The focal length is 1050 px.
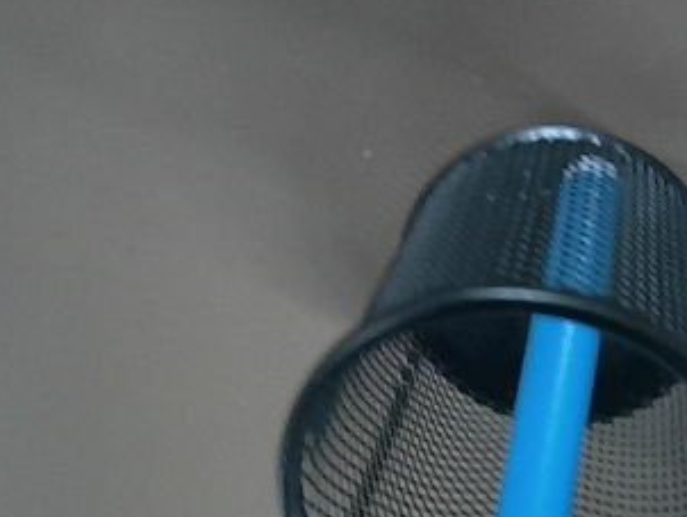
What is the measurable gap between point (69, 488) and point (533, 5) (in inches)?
8.17

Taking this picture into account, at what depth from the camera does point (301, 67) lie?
0.843 feet

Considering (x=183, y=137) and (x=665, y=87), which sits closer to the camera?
(x=665, y=87)

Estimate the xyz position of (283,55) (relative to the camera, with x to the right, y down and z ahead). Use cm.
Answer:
(-1.4, -4.9, 25.8)

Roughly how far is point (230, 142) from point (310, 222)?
28 mm

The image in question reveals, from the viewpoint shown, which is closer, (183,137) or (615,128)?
(615,128)

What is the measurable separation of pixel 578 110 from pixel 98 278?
0.464ft

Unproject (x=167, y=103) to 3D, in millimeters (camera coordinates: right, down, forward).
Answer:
(-45, -39, 273)

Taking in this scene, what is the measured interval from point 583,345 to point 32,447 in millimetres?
209

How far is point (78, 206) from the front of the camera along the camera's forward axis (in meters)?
0.292

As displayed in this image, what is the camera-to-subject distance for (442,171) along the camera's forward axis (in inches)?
9.95

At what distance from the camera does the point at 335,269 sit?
27.6 centimetres

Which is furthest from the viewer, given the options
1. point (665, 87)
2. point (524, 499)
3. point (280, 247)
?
point (280, 247)

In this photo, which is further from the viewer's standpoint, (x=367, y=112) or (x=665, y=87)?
(x=367, y=112)

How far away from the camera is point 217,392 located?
30.5 centimetres

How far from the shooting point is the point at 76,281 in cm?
30.2

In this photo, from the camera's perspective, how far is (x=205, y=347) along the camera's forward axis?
0.299 metres

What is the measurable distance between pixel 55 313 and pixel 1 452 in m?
0.059

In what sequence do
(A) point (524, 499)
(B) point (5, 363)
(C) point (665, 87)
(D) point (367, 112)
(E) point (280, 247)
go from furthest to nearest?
(B) point (5, 363), (E) point (280, 247), (D) point (367, 112), (C) point (665, 87), (A) point (524, 499)

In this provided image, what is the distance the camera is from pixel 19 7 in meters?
0.278

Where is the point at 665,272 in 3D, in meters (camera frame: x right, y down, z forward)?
(0.059, 0.002, 0.189)

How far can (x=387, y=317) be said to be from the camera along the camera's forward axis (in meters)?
0.174

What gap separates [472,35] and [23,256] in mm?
144
